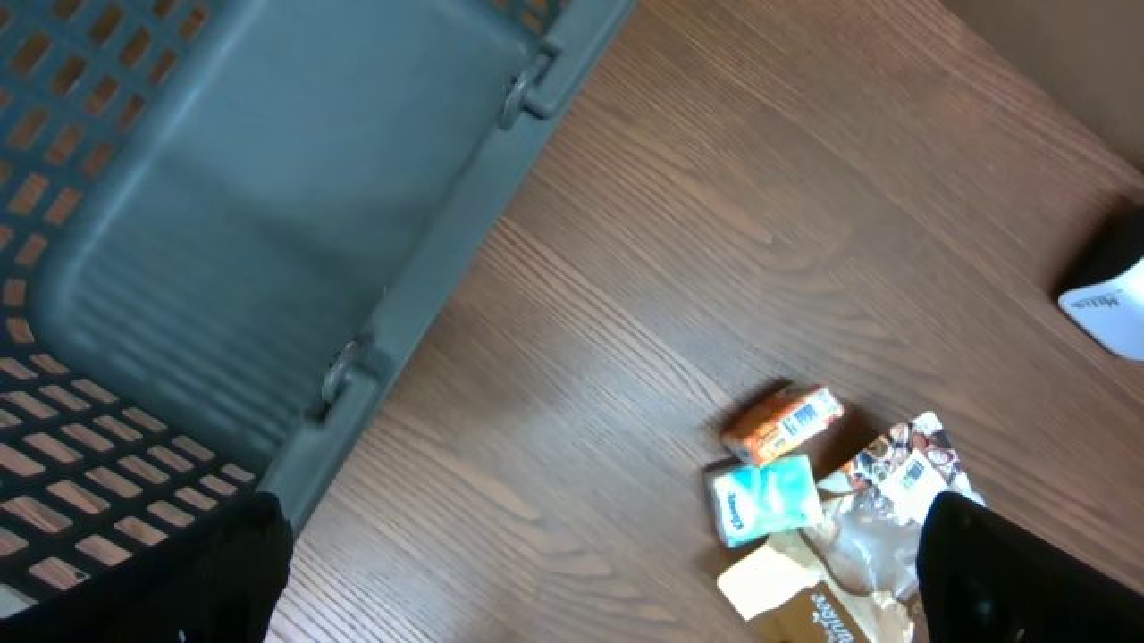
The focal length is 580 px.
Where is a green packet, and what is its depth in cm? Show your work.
Position in the image: (764, 497)
Opposite edges: (715, 511), (814, 486)
Size in pixels = √((814 − 715)² + (511 − 486)²) = 102 px
True size ≈ 7.6 cm
Depth = focal length × true size / size in pixels = 580 × 7.6 / 102 = 43.2 cm
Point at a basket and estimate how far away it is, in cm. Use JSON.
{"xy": [272, 150], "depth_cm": 40.7}
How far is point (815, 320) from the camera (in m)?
0.465
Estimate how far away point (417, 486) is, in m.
0.432
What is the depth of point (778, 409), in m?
0.422
